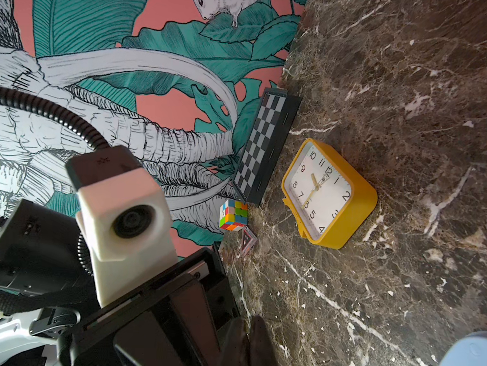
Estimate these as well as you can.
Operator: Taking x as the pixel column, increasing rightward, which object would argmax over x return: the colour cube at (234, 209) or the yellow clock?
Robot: the yellow clock
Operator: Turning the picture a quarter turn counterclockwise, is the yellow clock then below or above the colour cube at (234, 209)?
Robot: above
